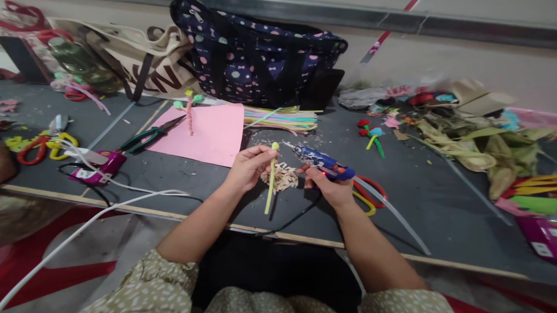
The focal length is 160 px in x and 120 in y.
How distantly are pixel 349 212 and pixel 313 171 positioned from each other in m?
0.12

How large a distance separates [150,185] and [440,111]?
2.850ft

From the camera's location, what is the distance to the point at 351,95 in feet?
1.80

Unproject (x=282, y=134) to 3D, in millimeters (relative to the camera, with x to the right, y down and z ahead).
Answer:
(10, -87, 465)

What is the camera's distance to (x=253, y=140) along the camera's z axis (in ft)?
1.43

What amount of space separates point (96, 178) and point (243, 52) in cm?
51.1

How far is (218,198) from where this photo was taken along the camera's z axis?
27.5 centimetres

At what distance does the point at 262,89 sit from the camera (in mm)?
408

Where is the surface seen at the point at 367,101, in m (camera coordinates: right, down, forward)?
(0.276, -0.230, 0.522)

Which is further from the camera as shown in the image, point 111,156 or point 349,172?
point 111,156

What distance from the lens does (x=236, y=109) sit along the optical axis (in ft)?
1.28

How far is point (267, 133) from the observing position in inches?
18.05

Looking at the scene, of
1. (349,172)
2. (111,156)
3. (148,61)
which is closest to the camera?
(349,172)

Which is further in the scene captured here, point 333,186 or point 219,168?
point 219,168

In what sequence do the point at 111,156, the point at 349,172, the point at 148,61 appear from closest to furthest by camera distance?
1. the point at 349,172
2. the point at 111,156
3. the point at 148,61

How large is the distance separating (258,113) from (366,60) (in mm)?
391

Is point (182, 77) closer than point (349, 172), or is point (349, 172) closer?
point (349, 172)

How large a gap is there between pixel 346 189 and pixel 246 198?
0.20 metres

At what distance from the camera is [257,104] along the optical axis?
0.51 m

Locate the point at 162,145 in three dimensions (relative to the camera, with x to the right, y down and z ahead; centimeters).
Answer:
(-31.4, -3.9, 39.4)

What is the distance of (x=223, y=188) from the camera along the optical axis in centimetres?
27.6

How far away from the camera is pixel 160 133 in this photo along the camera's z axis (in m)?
0.40

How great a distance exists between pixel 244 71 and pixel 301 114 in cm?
21.4
